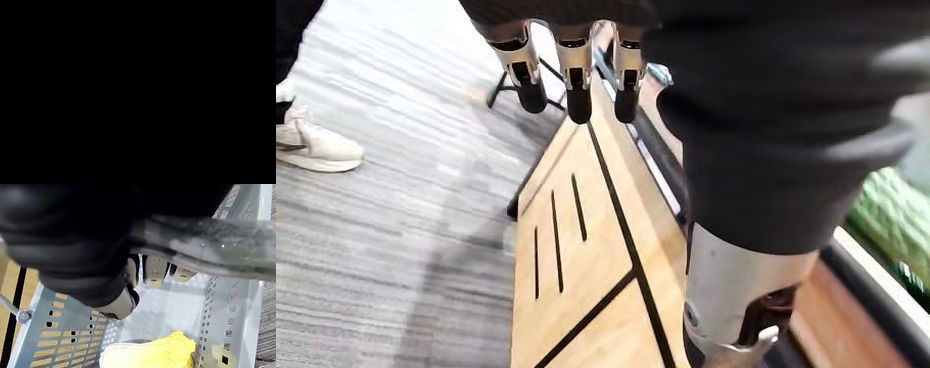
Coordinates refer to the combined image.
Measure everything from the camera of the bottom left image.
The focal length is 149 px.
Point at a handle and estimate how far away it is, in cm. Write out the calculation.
Location: (213, 251)
Endpoints: (209, 274), (216, 219)
Size in the image = sqrt((216 - 209)^2 + (274 - 219)^2) = 55 px
True size: about 1.9 cm
Depth = focal length * true size / size in the image = 149 * 1.9 / 55 = 5.1 cm
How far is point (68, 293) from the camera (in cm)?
6.6
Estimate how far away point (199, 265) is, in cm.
5.5
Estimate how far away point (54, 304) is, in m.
0.210
